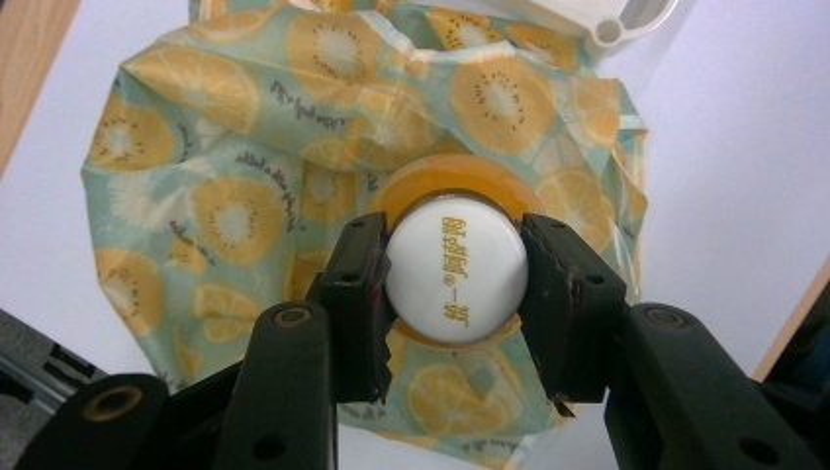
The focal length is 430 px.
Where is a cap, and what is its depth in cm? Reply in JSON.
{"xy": [457, 281], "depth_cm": 9.3}
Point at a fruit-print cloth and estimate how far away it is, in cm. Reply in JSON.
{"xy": [284, 100], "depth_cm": 18.9}
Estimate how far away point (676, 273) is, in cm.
26.2
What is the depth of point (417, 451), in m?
0.279
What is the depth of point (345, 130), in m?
0.198
